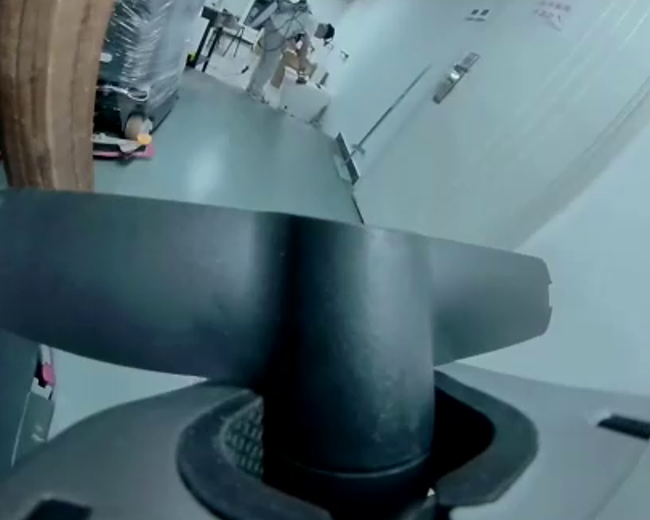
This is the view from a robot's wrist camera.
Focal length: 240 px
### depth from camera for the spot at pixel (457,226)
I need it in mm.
894

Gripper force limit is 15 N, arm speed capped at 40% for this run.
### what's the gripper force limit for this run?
15 N

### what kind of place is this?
It looks like an indoor lab or workshop with a smooth grey-green floor and pale walls.

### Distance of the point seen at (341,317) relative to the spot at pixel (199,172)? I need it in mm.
1214

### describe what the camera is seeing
A large dark curved part with a thick cylindrical stem fills the foreground, with a brown wood-like piece at the upper left and a tilted view of a room with plastic-wrapped equipment behind it.

